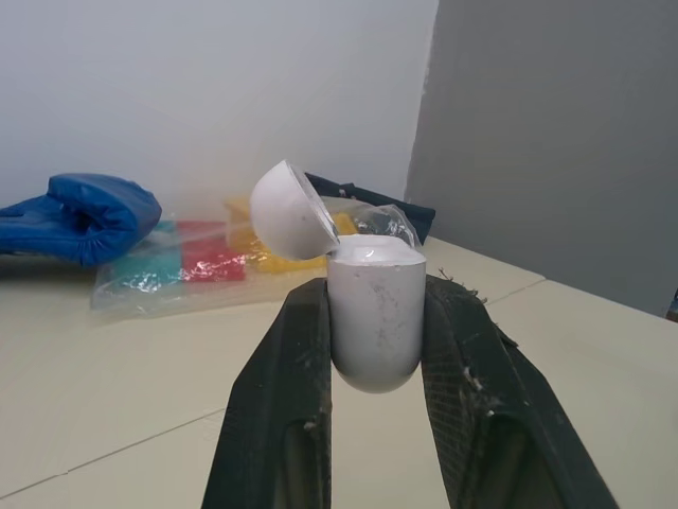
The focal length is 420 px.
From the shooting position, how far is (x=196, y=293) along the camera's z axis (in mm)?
421

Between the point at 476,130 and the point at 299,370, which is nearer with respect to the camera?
the point at 299,370

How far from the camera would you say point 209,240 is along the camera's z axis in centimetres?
47.7

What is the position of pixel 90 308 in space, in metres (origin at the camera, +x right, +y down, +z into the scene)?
(-0.238, 0.049, 0.396)

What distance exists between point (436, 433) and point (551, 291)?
0.640 m

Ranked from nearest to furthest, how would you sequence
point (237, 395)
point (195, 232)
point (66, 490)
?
point (237, 395) < point (66, 490) < point (195, 232)

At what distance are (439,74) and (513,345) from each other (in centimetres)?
90.3

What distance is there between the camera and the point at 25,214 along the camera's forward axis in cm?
42.2

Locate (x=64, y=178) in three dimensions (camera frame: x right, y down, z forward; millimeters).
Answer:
(-269, -76, 403)

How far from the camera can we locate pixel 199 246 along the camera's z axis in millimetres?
464

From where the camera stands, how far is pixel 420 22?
82.2cm

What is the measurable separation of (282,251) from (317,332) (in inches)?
0.82

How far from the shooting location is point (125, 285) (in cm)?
39.1

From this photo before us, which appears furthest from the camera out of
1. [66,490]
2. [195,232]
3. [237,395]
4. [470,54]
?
[470,54]

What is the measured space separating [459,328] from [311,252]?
3.2 cm

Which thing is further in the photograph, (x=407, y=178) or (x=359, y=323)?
(x=407, y=178)

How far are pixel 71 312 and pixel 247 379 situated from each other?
0.398m

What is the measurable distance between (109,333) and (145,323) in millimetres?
32

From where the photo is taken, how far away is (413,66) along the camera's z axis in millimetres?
850

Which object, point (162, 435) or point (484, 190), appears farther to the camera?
point (484, 190)

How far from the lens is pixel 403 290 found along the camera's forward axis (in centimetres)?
7.9

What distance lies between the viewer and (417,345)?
8.3 cm

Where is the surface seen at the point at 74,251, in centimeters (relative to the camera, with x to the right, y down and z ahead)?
(-24.9, -0.5, 39.0)
